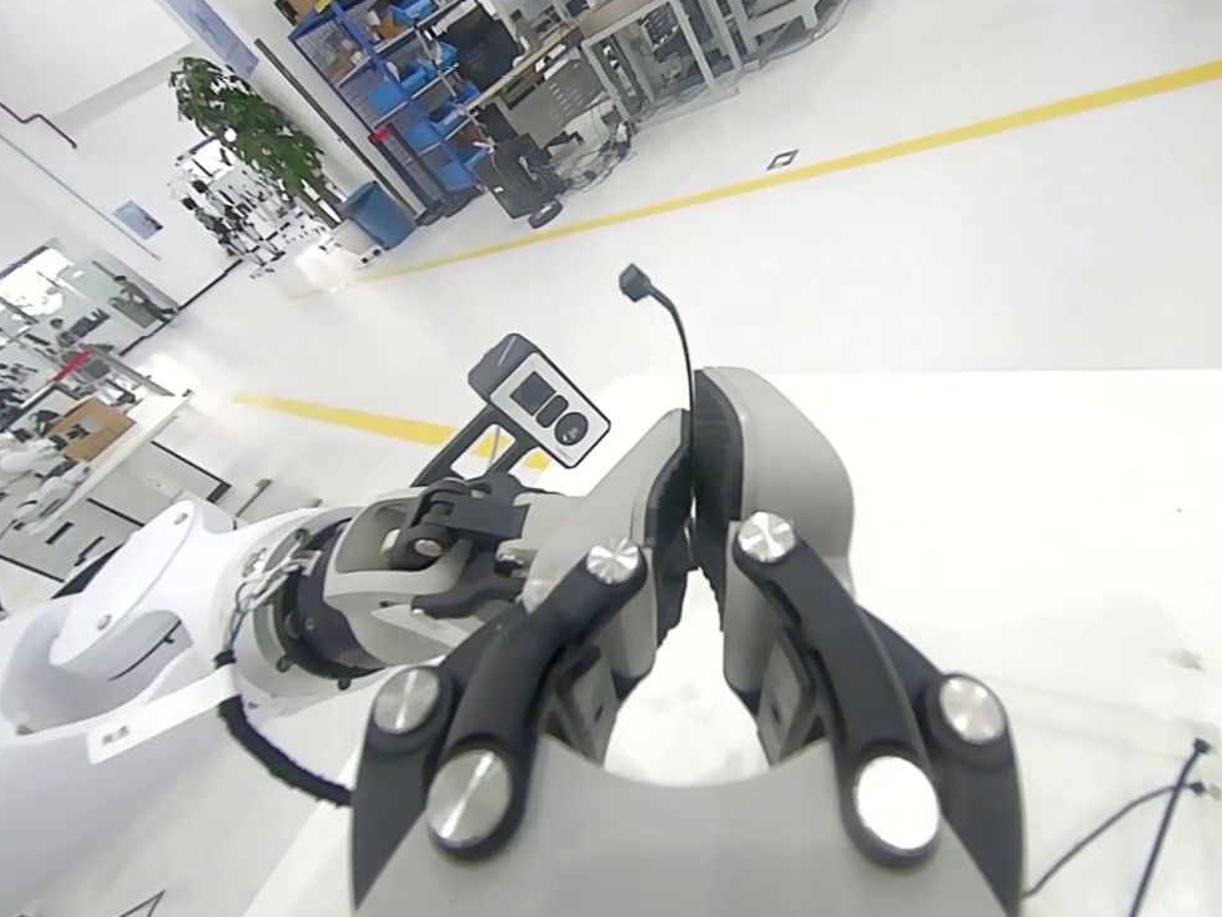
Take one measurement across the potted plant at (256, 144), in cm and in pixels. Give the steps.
True span ≈ 55.0 cm
Endpoints: (243, 163), (281, 112)
Apparent span = √((281 − 243)² + (163 − 112)²) = 64 px
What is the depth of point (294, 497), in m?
2.590
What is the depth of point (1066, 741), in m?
0.259
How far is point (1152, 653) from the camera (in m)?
0.266
